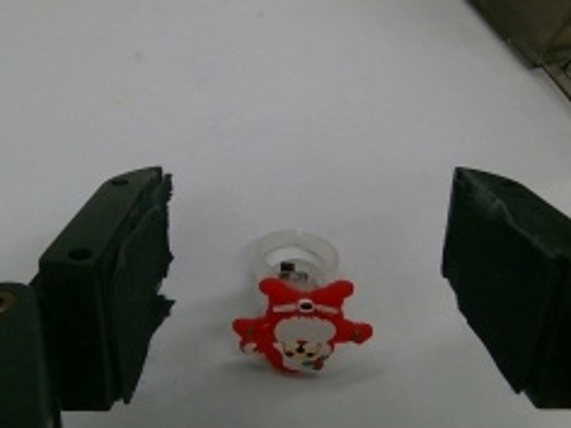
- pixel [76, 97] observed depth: 6.0 inches
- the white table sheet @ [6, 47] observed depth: 6.2 inches
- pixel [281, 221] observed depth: 5.6 inches
